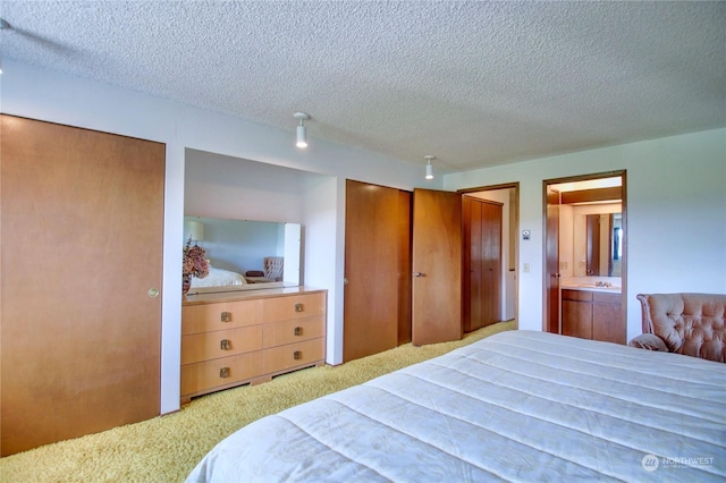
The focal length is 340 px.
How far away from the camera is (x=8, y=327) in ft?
6.38

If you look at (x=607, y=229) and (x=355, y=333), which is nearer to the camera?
(x=355, y=333)

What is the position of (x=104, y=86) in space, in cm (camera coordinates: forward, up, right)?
(224, 102, -169)

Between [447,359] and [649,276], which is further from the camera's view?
[649,276]

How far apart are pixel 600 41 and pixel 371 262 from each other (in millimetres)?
2722

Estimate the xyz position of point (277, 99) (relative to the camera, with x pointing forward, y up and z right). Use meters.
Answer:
(2.48, 1.04, -0.62)

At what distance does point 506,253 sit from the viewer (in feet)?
18.5

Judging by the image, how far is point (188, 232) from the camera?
3.02m

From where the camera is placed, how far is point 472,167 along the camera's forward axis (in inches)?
174

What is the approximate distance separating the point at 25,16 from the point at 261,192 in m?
2.10

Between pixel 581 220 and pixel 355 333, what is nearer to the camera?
pixel 355 333

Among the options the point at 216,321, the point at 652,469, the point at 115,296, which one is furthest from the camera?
the point at 216,321

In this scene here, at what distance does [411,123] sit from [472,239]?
2.56 metres

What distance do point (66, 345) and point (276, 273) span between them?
6.05 feet

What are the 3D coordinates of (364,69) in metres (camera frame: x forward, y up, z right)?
(2.05, 1.03, 0.01)

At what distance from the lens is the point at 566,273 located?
15.4 feet

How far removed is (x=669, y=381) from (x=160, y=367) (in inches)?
117

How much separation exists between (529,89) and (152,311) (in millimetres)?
3003

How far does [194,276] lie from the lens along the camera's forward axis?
9.71 feet

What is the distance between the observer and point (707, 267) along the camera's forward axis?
9.66 feet

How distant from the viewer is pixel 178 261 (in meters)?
2.51

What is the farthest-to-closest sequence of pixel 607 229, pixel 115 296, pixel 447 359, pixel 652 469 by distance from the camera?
pixel 607 229 → pixel 115 296 → pixel 447 359 → pixel 652 469

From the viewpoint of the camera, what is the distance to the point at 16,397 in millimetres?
1959
